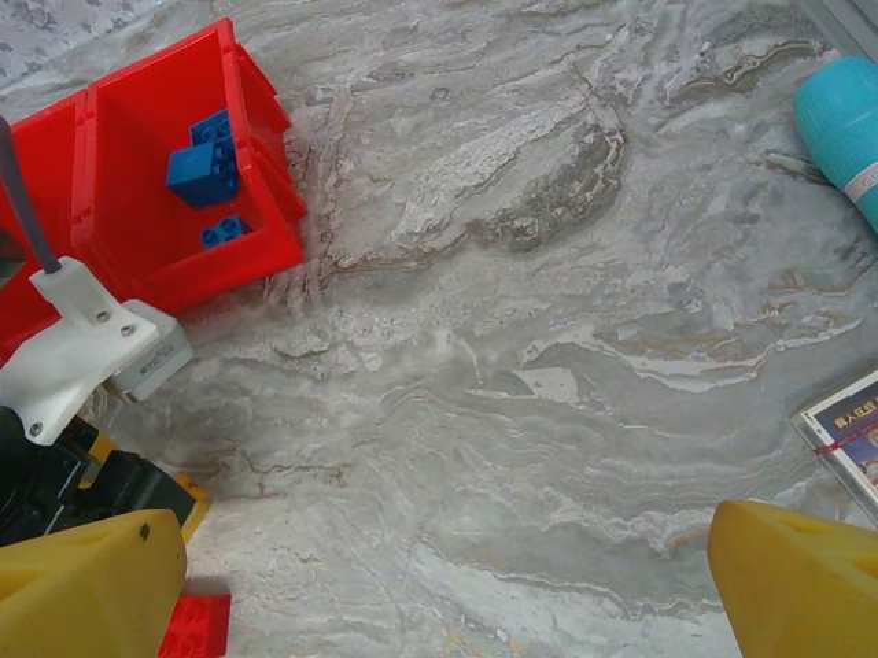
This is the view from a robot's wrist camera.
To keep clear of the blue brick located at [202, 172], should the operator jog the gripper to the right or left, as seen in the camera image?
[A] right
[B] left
A
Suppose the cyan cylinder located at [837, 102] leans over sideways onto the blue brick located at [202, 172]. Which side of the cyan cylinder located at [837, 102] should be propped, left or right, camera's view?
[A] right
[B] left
B
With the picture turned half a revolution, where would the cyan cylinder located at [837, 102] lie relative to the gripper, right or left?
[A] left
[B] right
A
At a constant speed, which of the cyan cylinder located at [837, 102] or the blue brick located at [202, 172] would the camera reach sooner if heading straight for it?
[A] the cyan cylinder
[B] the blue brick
A
